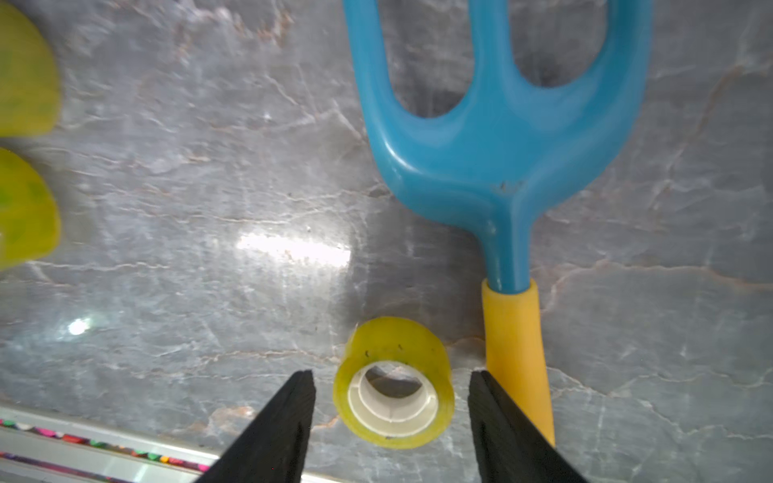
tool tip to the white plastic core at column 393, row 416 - 2.9 cm
